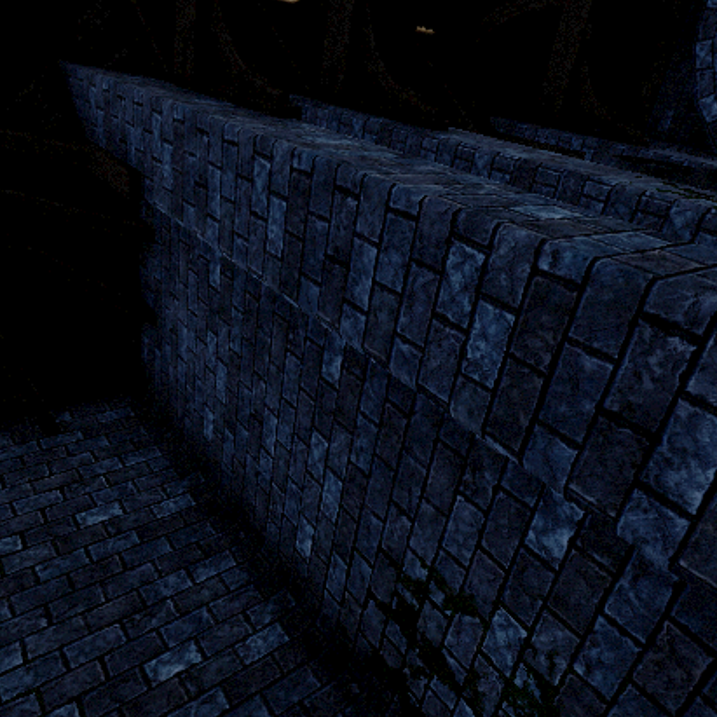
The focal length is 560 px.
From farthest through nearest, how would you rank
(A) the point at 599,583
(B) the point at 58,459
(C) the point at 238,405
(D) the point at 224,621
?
(B) the point at 58,459, (C) the point at 238,405, (D) the point at 224,621, (A) the point at 599,583

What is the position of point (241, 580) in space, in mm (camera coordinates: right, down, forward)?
(-927, 1732, 4414)

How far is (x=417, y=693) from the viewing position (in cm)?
337

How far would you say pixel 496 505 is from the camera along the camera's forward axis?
8.56ft

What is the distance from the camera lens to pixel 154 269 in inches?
211

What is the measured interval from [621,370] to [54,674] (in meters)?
3.85

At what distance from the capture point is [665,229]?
10.9 ft

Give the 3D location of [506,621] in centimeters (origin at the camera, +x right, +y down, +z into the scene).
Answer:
(70, 124, 270)

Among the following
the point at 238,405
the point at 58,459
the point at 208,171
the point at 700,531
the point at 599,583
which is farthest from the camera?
the point at 58,459

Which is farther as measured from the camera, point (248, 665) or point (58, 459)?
point (58, 459)

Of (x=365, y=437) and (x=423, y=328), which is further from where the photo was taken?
(x=365, y=437)

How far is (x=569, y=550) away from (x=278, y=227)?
2.12 m

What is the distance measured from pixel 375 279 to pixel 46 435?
450 centimetres

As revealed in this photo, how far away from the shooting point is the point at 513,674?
273 centimetres

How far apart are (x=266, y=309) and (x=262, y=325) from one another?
0.45ft

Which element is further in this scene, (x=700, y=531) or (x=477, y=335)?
(x=477, y=335)

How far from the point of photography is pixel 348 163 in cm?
262

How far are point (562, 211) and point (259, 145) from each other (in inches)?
64.9

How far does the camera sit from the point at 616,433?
1.78 m

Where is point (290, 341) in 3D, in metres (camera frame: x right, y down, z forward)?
(-0.46, -0.13, 3.71)

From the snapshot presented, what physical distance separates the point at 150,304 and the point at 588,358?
4799 mm

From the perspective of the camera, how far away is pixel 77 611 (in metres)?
3.95

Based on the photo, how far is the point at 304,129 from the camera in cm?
350
